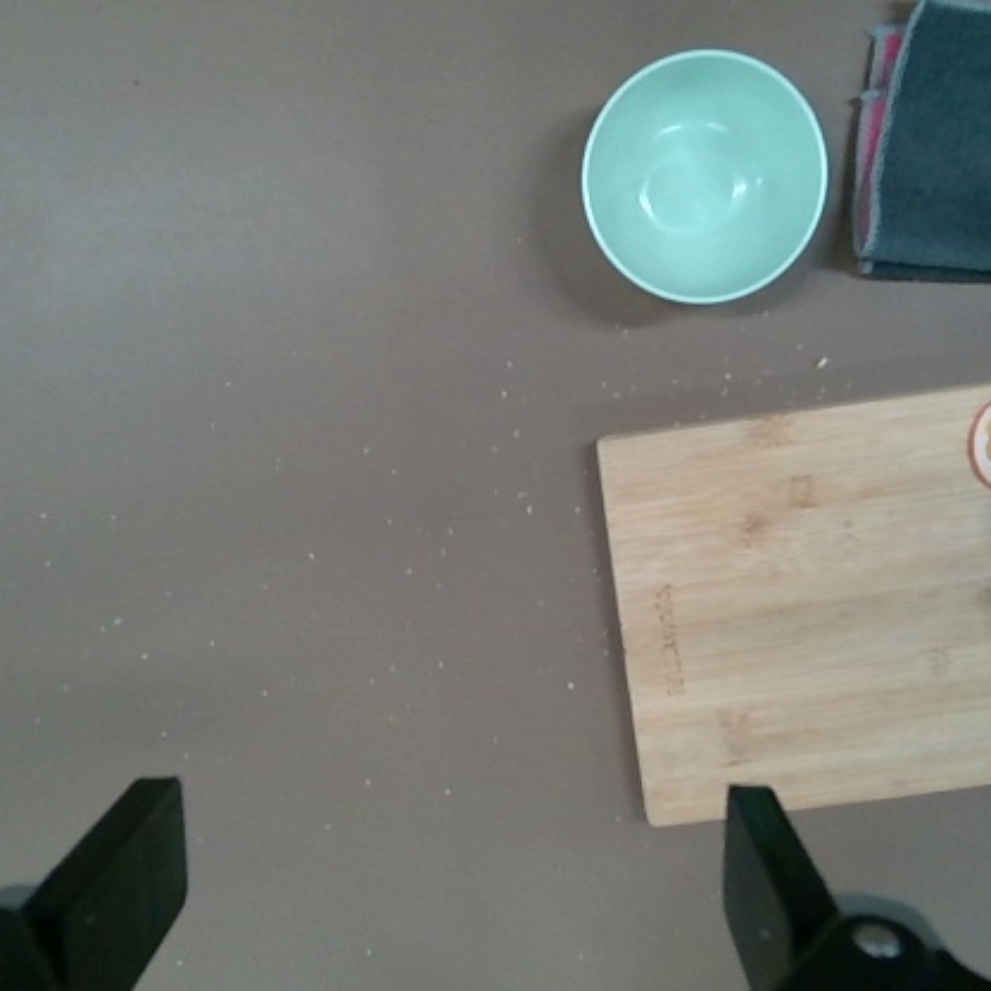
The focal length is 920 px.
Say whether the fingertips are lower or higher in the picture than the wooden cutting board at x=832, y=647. Lower
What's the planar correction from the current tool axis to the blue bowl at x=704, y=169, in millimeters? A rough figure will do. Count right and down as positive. (110, -181)
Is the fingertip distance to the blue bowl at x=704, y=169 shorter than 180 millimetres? No
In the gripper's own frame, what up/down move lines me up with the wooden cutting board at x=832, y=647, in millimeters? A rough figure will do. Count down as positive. 83
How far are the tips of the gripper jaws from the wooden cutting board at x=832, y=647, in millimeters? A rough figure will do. 414
